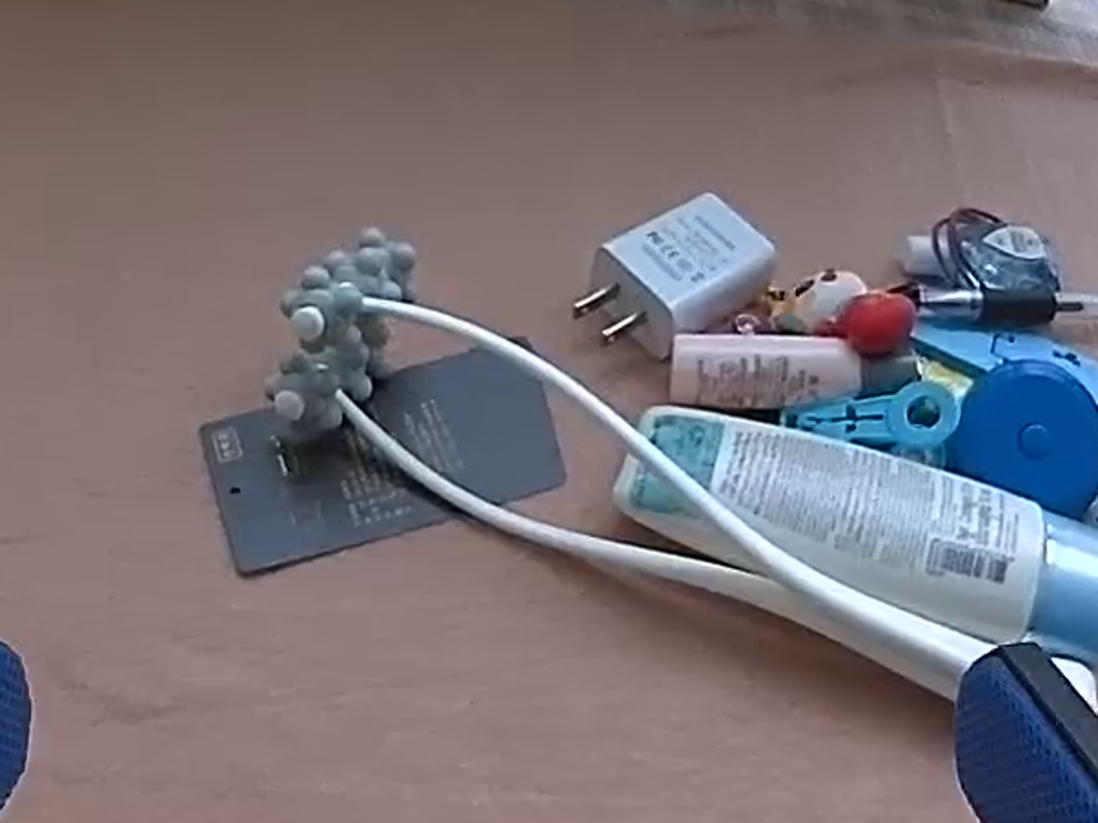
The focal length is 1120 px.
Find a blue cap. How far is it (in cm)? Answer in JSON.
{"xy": [1087, 592], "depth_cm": 25.7}
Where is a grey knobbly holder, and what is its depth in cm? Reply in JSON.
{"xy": [345, 323], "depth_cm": 28.0}
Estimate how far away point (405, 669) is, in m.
0.267
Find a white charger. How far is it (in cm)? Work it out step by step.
Location: (680, 263)
Edges: (640, 225), (707, 331)
Apparent span = √((707 - 640)² + (331 - 225)²) = 125 px
Physical span ≈ 3.9 cm
Distance from the camera = focal length · physical span / apparent span = 1120 · 3.9 / 125 = 34.9 cm
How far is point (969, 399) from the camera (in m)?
0.305
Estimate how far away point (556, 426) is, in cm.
31.7
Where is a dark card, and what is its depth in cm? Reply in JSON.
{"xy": [363, 476], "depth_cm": 30.3}
